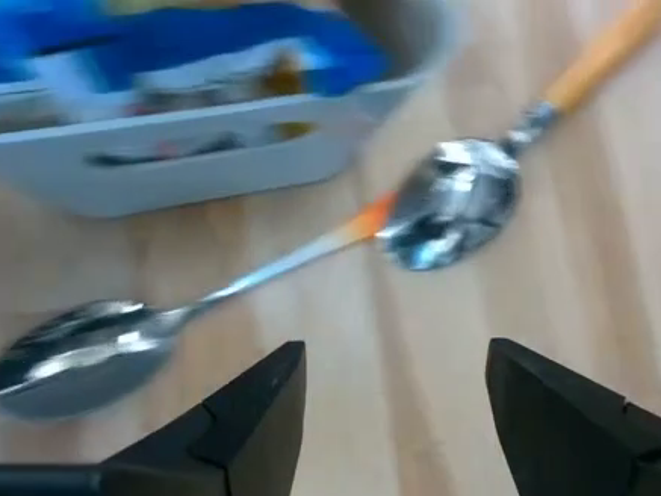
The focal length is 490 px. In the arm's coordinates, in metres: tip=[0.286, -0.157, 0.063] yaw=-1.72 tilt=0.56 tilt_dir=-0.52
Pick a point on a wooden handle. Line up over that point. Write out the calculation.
Wooden handle: pixel (640, 24)
Spot straight below the gripper: (336, 359)
Gap right in the picture: about 0.149 m
Gap up in the picture: about 0.160 m
Picture right, in the arm's axes = (cos(yaw), sin(yaw)) = (cos(-1.72), sin(-1.72)) = (-0.149, -0.989)
Picture up, in the arm's axes = (-sin(yaw), cos(yaw)) = (0.989, -0.149)
Move = gap right * picture right + gap up * picture up = 0.149 * (-0.149, -0.989) + 0.160 * (0.989, -0.149) = (0.136, -0.171) m
Goal = tip + move = (0.286, -0.157) + (0.136, -0.171) = (0.422, -0.328) m
Distance to move = sqrt(0.136^2 + (-0.171)^2) = 0.218 m
Lined up before moving (within 0.02 m)? 0.218 >= 0.02, so no
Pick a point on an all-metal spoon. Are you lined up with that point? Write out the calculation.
All-metal spoon: pixel (93, 354)
Spot straight below the gripper: (336, 359)
Gap right in the picture: about -0.079 m
Gap up in the picture: about 0.001 m
Picture right, in the arm's axes = (cos(yaw), sin(yaw)) = (cos(-1.72), sin(-1.72)) = (-0.149, -0.989)
Picture up, in the arm's axes = (-sin(yaw), cos(yaw)) = (0.989, -0.149)
Move = gap right * picture right + gap up * picture up = -0.079 * (-0.149, -0.989) + 0.001 * (0.989, -0.149) = (0.013, 0.078) m
Goal = tip + move = (0.286, -0.157) + (0.013, 0.078) = (0.299, -0.079) m
Distance to move = sqrt(0.013^2 + 0.078^2) = 0.079 m
Lined up (within 0.02 m)? 0.079 >= 0.02, so no
